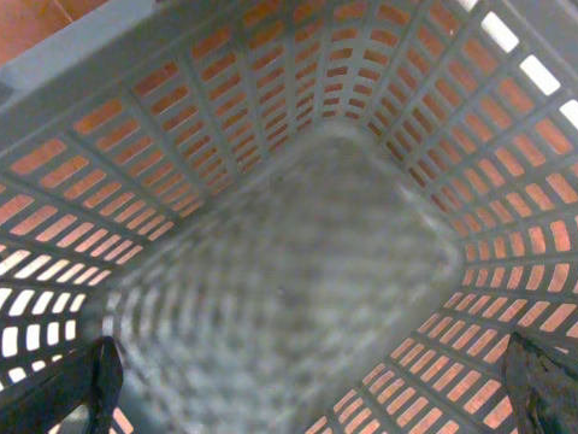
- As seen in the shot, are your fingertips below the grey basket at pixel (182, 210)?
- yes
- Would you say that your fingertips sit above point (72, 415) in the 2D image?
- yes
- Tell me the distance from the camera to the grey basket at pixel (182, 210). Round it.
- 15 inches
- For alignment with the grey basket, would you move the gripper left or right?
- left
